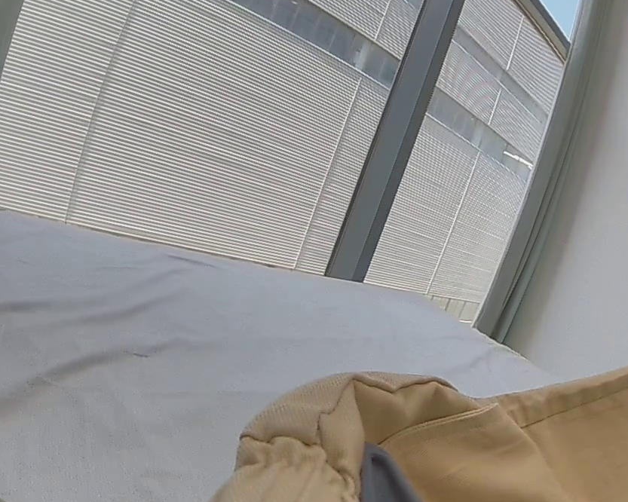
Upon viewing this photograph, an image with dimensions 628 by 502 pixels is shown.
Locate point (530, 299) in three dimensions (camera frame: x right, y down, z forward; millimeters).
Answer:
(1190, 271, 1955)

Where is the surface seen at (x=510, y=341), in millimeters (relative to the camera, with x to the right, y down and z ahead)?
(1090, 507, 1992)

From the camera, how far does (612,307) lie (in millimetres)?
1631

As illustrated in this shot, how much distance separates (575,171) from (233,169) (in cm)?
181.4

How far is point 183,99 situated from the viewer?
3.571 feet

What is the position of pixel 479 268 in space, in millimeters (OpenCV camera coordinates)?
(870, 94, 1940)

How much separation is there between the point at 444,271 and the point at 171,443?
1.639 meters

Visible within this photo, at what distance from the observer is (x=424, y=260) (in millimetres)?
1724

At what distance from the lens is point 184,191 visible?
46.41 inches

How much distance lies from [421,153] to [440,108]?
0.727 ft

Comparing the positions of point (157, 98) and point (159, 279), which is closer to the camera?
point (159, 279)

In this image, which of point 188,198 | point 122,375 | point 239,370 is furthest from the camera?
point 188,198

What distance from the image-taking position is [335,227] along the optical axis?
1.505 m

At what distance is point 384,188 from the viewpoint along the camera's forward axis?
1.433 m

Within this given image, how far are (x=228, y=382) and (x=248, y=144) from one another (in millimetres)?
895

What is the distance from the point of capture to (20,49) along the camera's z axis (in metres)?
0.812

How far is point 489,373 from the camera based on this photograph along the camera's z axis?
3.128 feet

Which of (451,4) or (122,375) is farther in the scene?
(451,4)

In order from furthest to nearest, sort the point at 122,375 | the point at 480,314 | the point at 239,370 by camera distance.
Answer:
the point at 480,314, the point at 239,370, the point at 122,375

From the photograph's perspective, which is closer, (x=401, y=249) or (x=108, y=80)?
(x=108, y=80)

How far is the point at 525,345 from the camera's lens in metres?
1.926

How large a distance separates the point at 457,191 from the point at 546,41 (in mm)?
1182

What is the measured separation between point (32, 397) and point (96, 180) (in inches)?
33.71
